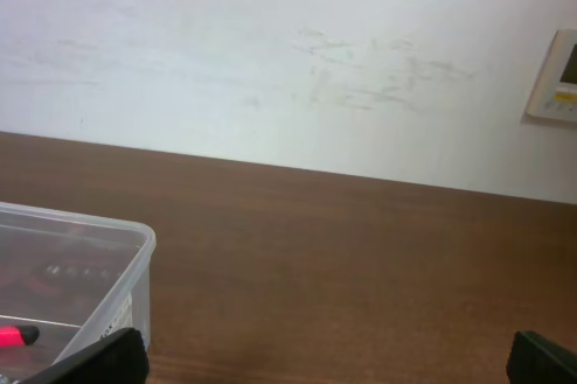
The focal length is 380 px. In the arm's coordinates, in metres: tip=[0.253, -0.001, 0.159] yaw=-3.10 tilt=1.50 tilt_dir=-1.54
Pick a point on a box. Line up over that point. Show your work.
Box: at (50, 264)
Going straight down, the gripper lands: below the picture
Offset right in the picture ≈ -0.181 m
Offset up in the picture ≈ 0.150 m
Picture right, in the arm's axes = (cos(yaw), sin(yaw)) = (cos(-3.10), sin(-3.10)) = (-0.999, -0.042)
Picture up, in the arm's axes = (-sin(yaw), cos(yaw)) = (0.042, -0.999)
Move = offset right × picture right + offset up × picture up = -0.181 × (-0.999, -0.042) + 0.150 × (0.042, -0.999) = (0.187, -0.142) m
Target = tip + move = (0.253, -0.001) + (0.187, -0.142) = (0.440, -0.143) m
Distance to move = √(0.187² + (-0.142)²) = 0.235 m
Already lined up (within 0.02 m)? 0.235 ≥ 0.02, so no
